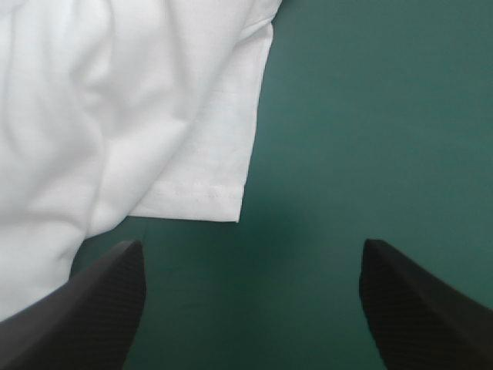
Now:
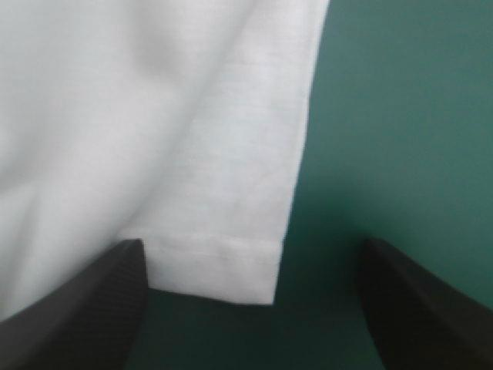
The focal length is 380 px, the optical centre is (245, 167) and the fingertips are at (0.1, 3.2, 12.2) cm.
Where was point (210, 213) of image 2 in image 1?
[204, 171]
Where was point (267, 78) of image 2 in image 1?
[235, 99]
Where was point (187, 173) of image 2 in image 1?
[192, 149]
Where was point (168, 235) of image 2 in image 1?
[181, 184]
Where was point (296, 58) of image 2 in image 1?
[249, 89]
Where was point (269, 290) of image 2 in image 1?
[236, 213]
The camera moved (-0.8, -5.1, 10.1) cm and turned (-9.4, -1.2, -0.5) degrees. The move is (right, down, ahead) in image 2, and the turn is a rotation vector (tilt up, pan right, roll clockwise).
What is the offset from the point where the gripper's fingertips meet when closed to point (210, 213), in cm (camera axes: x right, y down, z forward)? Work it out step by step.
In image 1: (204, 171)
Lens distortion: small
With the camera's turn undone = (204, 171) rotated by (9.4, 1.2, 0.5) degrees = (212, 108)
Parallax in y = 108 - 213 = -105 px
Pixels from centre = 108 - 167 = -59 px
Depth = (focal length × move down - pixels from centre × move ahead) / parallax = (380 × (-5.1) - (-59) × 10.1) / (-105) = (-1938 - (-595.9)) / (-105) = -1342.1 / (-105) = 12.8 cm
Right of the camera = (x - centre x) × depth / focal length = (210 - 245) × 12.8 / 380 = -1.2 cm
Down from the camera = (y - centre y) × depth / focal length = (213 - 167) × 12.8 / 380 = 1.5 cm
From the fingertips = (right, down, depth) - fingertips = (-1.2, 1.5, 12.8) - (0.1, 3.2, 12.2) = (-1.3, -1.7, 0.6) cm
Would the fingertips close on that exact spot? maybe
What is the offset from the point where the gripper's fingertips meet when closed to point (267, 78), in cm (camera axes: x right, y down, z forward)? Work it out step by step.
In image 1: (235, 99)
Lens distortion: small
With the camera's turn undone = (235, 99) rotated by (9.4, 1.2, 0.5) degrees = (244, 32)
Parallax in y = 32 - 78 = -46 px
Pixels from centre = 32 - 167 = -135 px
Depth = (focal length × move down - pixels from centre × move ahead) / parallax = (380 × (-5.1) - (-135) × 10.1) / (-46) = (-1938 - (-1363.5)) / (-46) = -574.5 / (-46) = 12.5 cm
Right of the camera = (x - centre x) × depth / focal length = (267 - 245) × 12.5 / 380 = 0.7 cm
Down from the camera = (y - centre y) × depth / focal length = (78 - 167) × 12.5 / 380 = -2.9 cm
From the fingertips = (right, down, depth) - fingertips = (0.7, -2.9, 12.5) - (0.1, 3.2, 12.2) = (0.6, -6.1, 0.3) cm
Would the fingertips close on that exact spot? no
